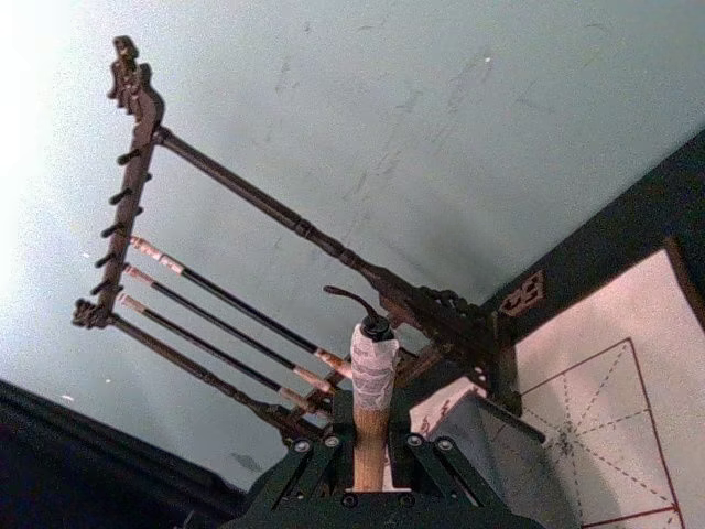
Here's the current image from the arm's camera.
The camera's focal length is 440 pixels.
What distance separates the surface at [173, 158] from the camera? Roughly 45.8 cm
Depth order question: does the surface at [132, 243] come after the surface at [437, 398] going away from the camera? No
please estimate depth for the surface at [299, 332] Roughly 58.6 cm
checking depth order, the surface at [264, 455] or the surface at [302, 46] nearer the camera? The surface at [302, 46]
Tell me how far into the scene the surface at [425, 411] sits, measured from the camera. Roughly 43.5 cm
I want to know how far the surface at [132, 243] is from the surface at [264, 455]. Roughly 64.6 cm
